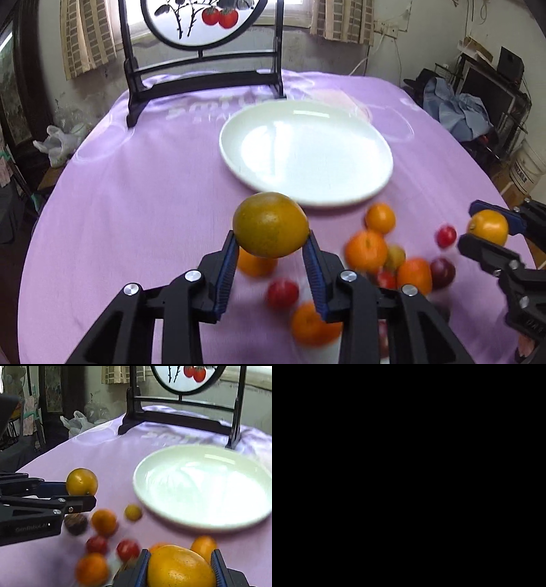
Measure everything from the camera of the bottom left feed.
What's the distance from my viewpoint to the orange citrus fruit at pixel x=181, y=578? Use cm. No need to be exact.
8 centimetres
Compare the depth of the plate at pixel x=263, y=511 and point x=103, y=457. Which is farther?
point x=103, y=457
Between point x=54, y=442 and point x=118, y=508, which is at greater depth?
point x=54, y=442
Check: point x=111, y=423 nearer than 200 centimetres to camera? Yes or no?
yes
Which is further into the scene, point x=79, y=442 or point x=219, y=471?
point x=79, y=442
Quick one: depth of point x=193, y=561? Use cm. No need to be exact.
9 centimetres
